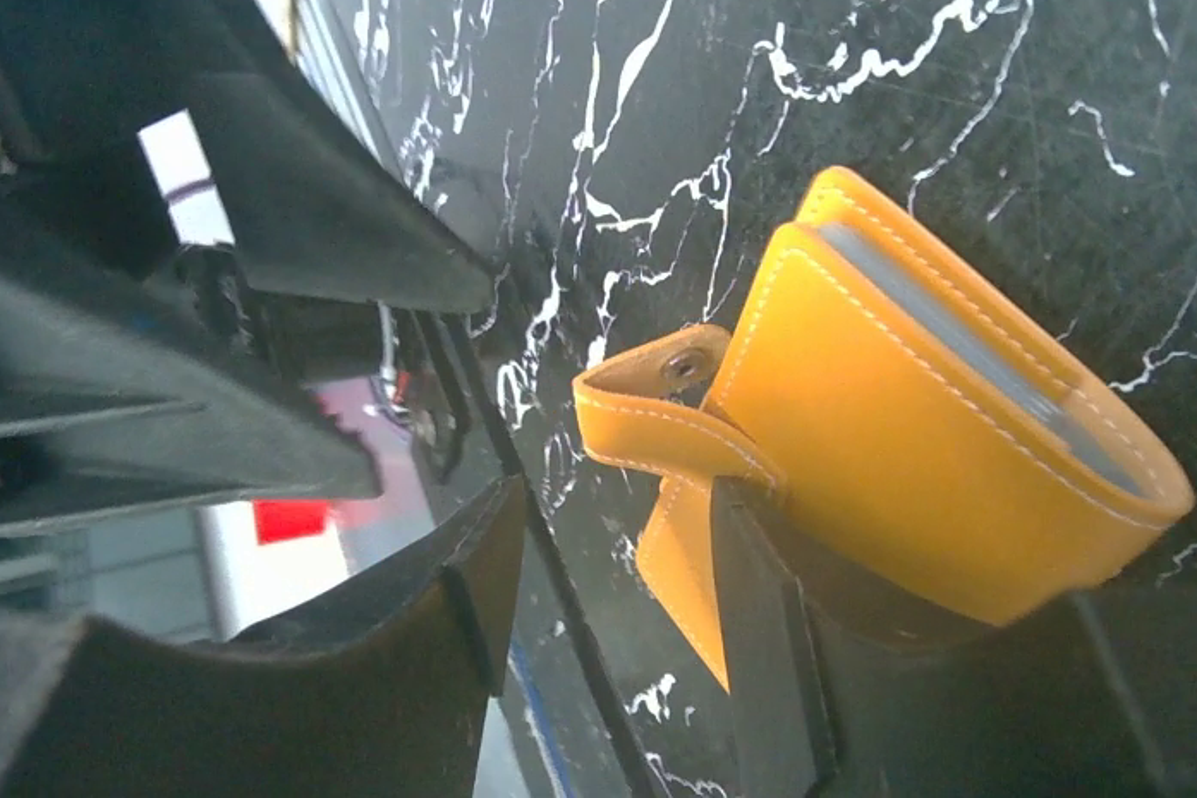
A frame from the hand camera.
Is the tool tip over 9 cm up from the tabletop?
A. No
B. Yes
A
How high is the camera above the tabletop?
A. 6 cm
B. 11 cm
B
